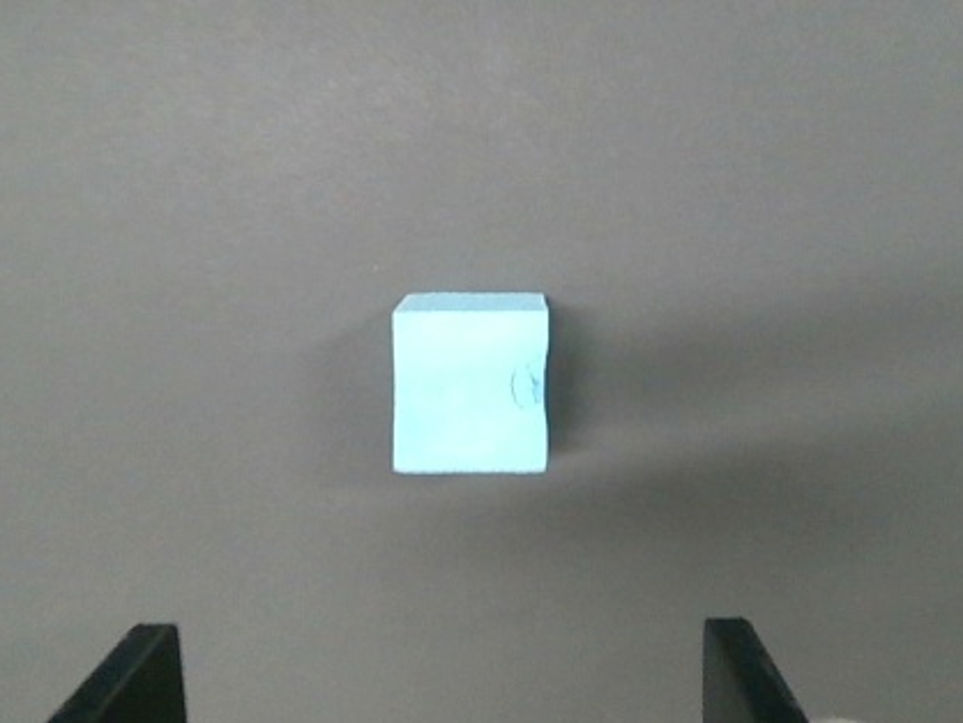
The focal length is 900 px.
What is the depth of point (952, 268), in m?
0.373
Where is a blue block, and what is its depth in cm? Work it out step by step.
Position in the image: (466, 348)
Endpoints: (395, 383), (544, 383)
Size in pixels = 544 - 395 = 149 px
Real size ≈ 5.5 cm
Depth = focal length · real size / size in pixels = 900 · 5.5 / 149 = 33.2 cm
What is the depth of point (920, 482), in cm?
38.8
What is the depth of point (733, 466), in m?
0.388
